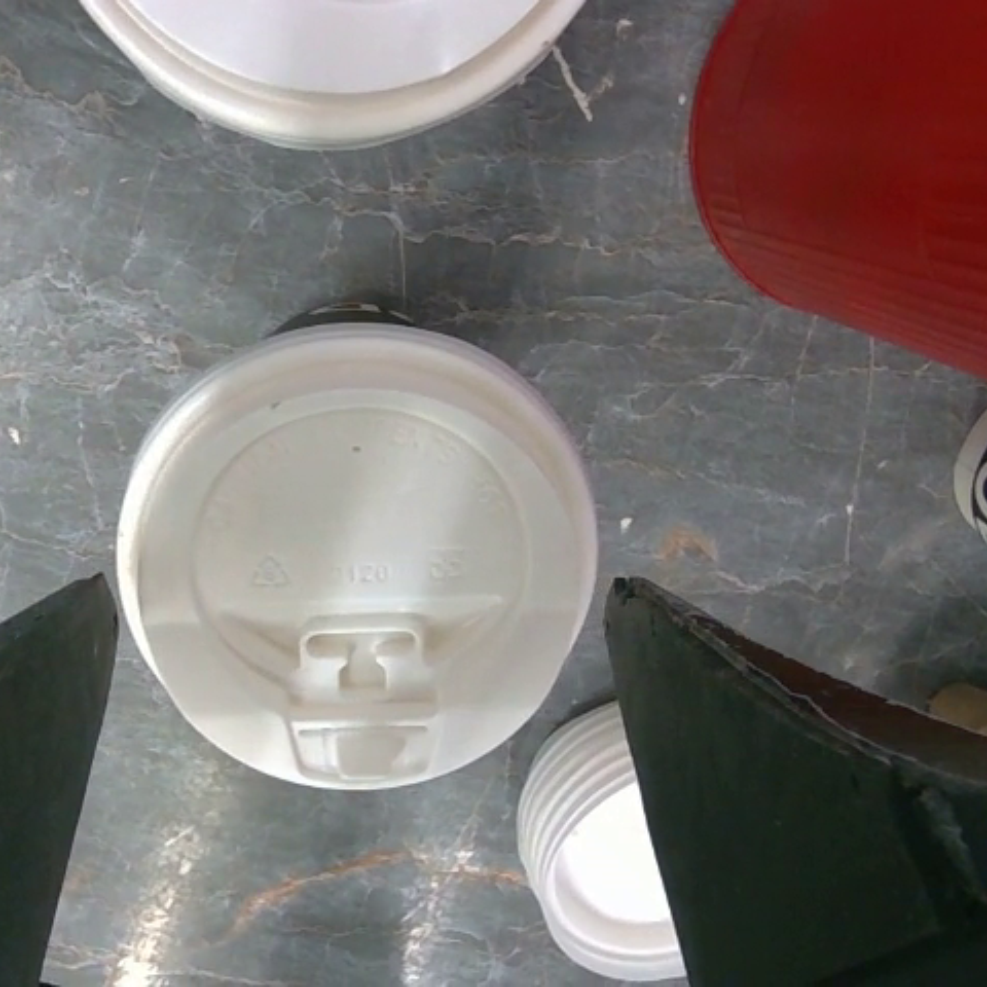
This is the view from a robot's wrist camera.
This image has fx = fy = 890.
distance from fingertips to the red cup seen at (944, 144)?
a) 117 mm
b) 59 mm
a)
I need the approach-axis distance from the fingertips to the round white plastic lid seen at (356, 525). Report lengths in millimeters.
12 mm
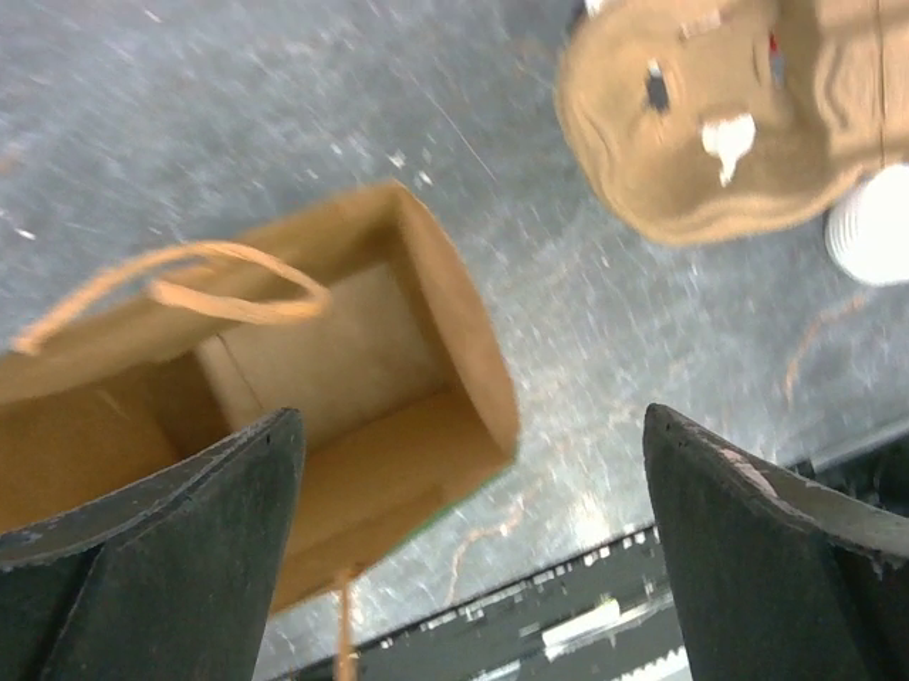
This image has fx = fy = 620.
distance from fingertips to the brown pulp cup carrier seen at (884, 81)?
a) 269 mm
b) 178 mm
b)
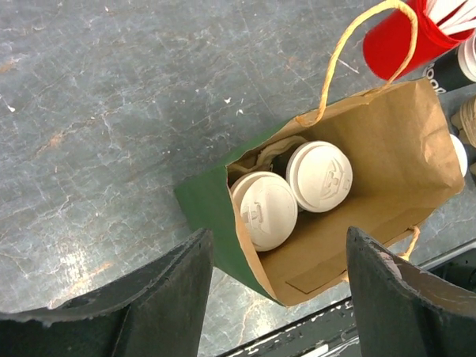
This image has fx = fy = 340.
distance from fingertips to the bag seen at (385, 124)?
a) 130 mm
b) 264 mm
b)
